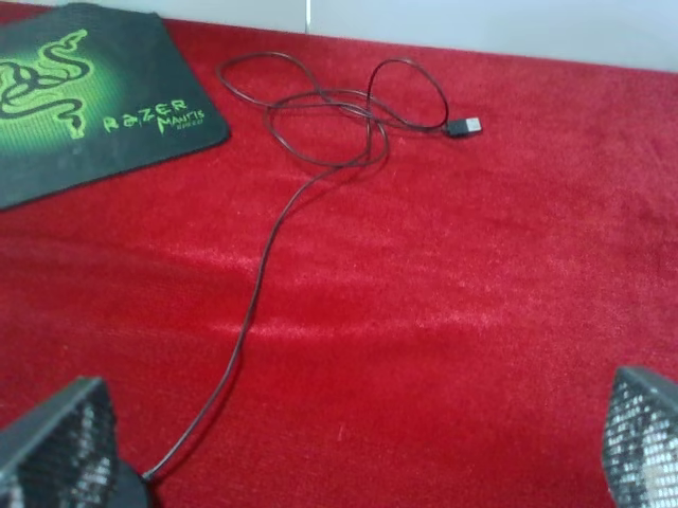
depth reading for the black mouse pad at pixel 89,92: 574 mm
